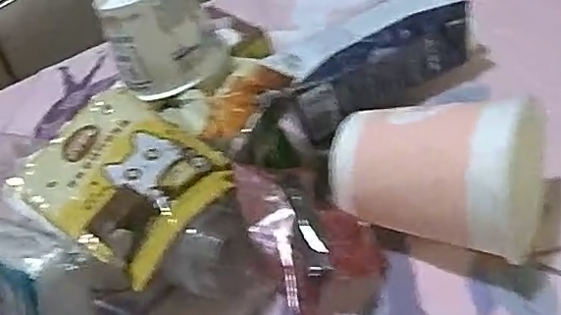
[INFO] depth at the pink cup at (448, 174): 23.1 cm
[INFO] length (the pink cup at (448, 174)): 9.2 cm
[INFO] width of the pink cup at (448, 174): 5.6 cm
